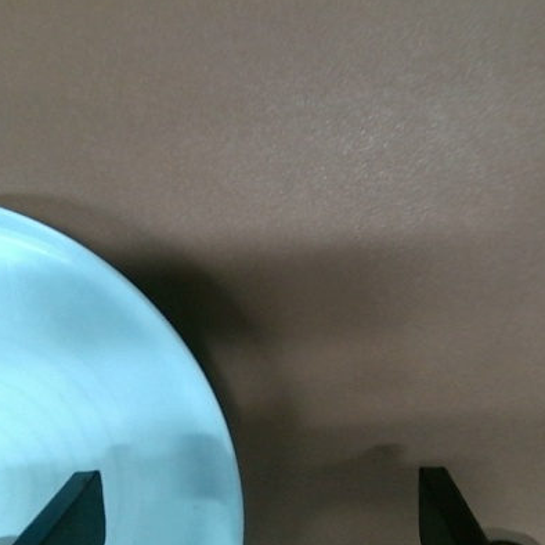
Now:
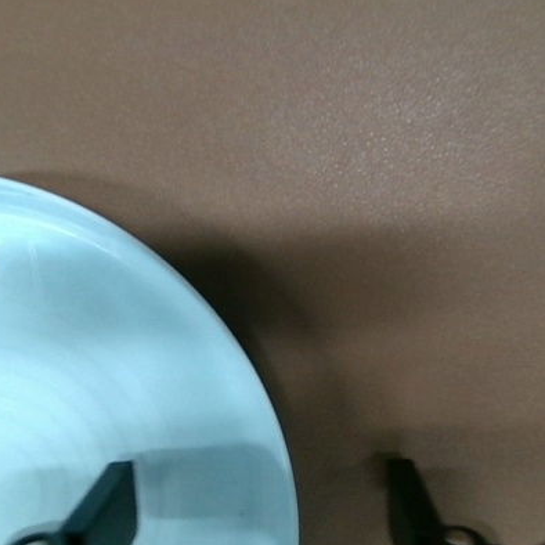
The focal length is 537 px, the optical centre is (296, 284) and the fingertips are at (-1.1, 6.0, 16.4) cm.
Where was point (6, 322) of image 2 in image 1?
out of view
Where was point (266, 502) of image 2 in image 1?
[218, 493]
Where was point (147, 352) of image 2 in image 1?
[111, 358]
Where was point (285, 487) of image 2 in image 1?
[233, 481]
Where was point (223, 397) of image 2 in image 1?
[179, 400]
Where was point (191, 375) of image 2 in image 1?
[151, 380]
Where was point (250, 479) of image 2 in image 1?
[205, 474]
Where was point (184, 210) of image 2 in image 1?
[145, 230]
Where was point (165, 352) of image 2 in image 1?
[128, 358]
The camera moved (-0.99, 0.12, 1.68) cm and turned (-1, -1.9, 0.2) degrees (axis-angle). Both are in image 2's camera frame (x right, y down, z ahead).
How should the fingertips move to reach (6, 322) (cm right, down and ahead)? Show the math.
In image 1: out of view, so can't triangulate
Estimated depth ≈ 15.3 cm
Right of the camera = (x - centre x) * depth / focal length = (6 - 296) * 15.3 / 537 = -8.3 cm
Down from the camera = (y - centre y) * depth / focal length = (322 - 284) * 15.3 / 537 = 1.1 cm
Offset = (right, down, depth) - fingertips = (-8.3, 1.1, 15.3) - (-1.1, 6.0, 16.4) = (-7.2, -4.9, -1.1) cm
Between the fingers? no
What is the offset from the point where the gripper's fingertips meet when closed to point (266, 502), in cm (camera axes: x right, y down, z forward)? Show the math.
In image 1: (218, 493)
Lens distortion: small
Corrected for the turn = (218, 493) rotated by (1, 1.9, -0.2) degrees = (237, 482)
Shift in x = 237 - 266 = -29 px
Pixels from centre = 237 - 296 = -59 px
Depth = (focal length * move right - pixels from centre * move ahead) / shift = (537 * (-0.99) - (-59) * 1.68) / (-29) = (-531.63 - (-99.12)) / (-29) = -432.51 / (-29) = 14.9 cm
Right of the camera = (x - centre x) * depth / focal length = (266 - 296) * 14.9 / 537 = -0.8 cm
Down from the camera = (y - centre y) * depth / focal length = (502 - 284) * 14.9 / 537 = 6.0 cm
Offset = (right, down, depth) - fingertips = (-0.8, 6.0, 14.9) - (-1.1, 6.0, 16.4) = (0.3, 0.0, -1.5) cm
Between the fingers? yes
